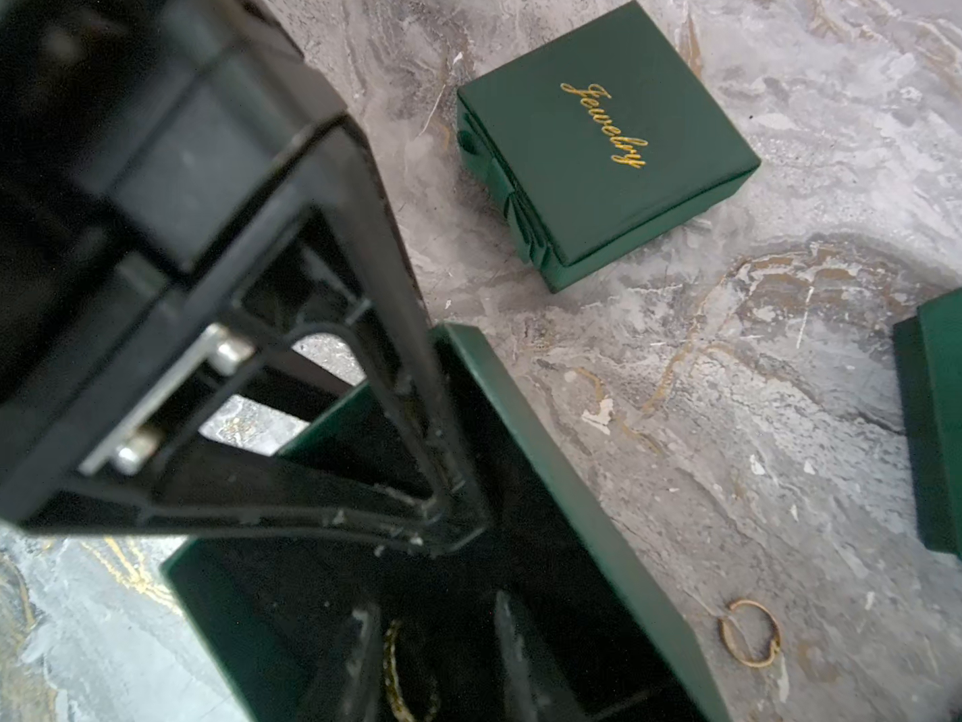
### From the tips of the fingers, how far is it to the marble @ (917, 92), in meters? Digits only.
0.307

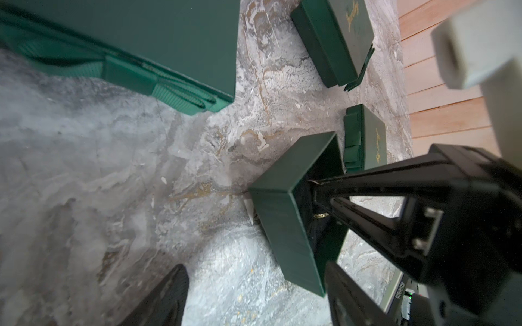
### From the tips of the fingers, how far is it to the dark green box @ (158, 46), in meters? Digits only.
0.102

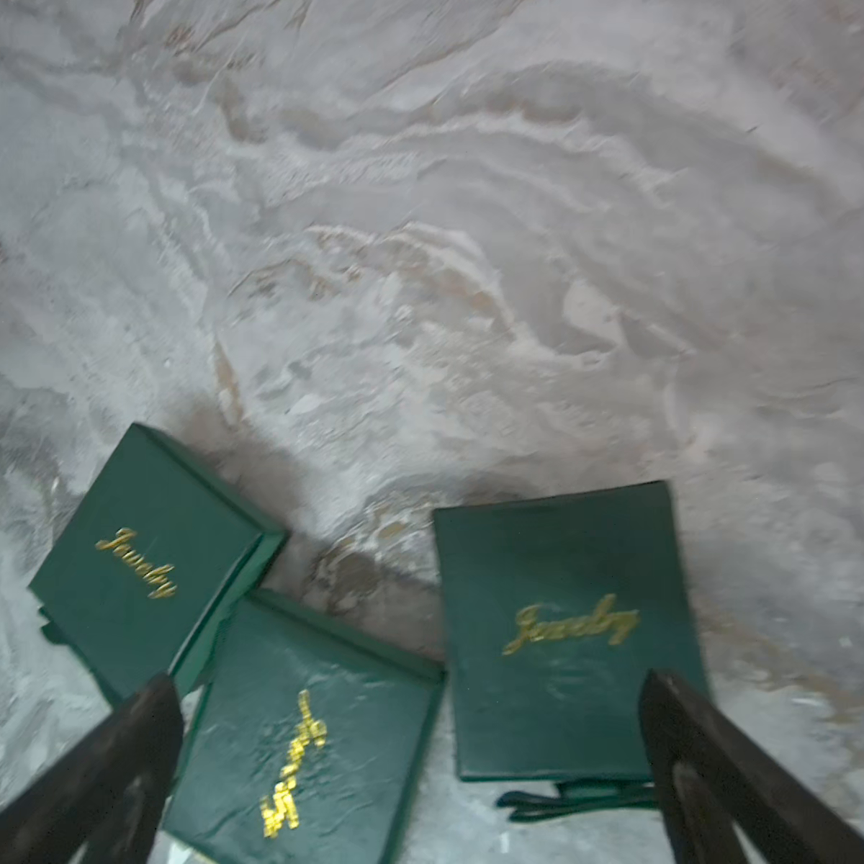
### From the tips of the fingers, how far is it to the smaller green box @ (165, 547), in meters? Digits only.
0.158

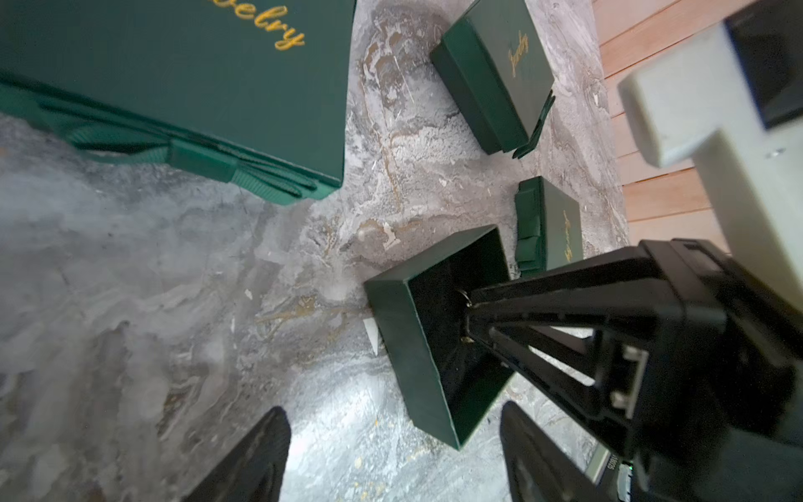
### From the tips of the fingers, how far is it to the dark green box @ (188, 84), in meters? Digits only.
0.109

